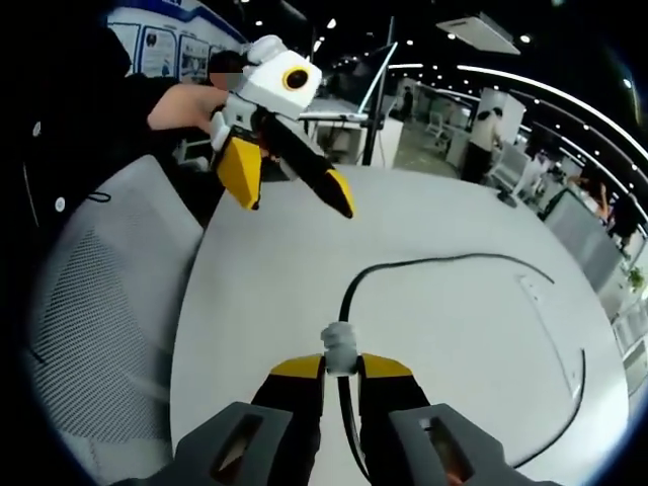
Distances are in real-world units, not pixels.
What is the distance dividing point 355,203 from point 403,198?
127 mm

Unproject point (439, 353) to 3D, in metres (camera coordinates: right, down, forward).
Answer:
(0.126, 0.119, 0.211)

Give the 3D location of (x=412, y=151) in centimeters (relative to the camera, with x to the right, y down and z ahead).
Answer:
(151.0, -192.3, 356.5)

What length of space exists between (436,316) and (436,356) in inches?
2.30

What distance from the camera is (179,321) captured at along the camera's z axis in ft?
0.658

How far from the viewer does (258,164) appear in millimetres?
136

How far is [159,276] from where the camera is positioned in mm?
214

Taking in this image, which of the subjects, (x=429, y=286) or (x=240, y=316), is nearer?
(x=240, y=316)

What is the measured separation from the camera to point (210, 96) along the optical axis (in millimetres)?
159

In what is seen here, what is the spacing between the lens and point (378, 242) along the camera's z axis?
344 millimetres

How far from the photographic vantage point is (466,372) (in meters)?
0.192

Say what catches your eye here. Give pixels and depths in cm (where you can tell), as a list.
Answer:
- table (264,305): 23.8 cm
- white cable gland (341,347)

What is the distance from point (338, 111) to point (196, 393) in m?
0.634

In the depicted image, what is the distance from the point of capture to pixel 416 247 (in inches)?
13.60

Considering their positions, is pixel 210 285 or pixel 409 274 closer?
pixel 210 285

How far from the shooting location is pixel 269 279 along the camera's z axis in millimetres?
265

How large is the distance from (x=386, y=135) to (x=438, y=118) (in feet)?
10.301

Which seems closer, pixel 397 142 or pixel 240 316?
pixel 240 316
